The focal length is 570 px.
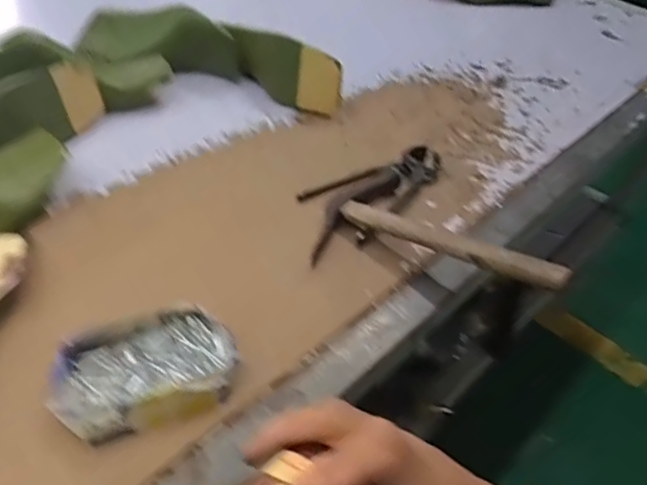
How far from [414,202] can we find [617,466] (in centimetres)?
93.5

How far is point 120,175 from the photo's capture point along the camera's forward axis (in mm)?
593

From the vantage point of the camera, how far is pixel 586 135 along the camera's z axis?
713 millimetres

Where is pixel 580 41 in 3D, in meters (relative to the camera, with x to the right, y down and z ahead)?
(0.463, -0.364, 1.039)

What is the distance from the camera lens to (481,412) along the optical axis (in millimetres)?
1354

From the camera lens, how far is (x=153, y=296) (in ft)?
1.61

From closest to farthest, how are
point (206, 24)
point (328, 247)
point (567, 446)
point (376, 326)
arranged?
point (376, 326) < point (328, 247) < point (206, 24) < point (567, 446)

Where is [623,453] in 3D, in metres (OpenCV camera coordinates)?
(0.612, 0.431, 1.198)

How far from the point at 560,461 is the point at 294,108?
1.00m

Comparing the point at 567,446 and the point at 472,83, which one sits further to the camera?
the point at 567,446

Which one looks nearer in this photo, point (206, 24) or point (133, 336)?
point (133, 336)

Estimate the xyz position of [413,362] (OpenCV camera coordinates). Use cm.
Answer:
(13.6, 18.3, 87.6)

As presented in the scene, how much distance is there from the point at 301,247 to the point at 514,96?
17.37 inches

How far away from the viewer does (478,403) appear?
1.35m

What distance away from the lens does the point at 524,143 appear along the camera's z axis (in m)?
0.72

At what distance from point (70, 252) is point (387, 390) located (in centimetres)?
49.6

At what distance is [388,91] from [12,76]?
18.30 inches

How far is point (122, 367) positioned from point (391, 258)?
0.855 feet

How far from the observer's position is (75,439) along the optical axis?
1.261ft

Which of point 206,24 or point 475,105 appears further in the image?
point 475,105

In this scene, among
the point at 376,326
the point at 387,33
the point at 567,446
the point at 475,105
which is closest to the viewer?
the point at 376,326

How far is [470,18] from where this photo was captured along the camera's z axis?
103.7 centimetres

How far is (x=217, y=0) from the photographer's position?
1.28m
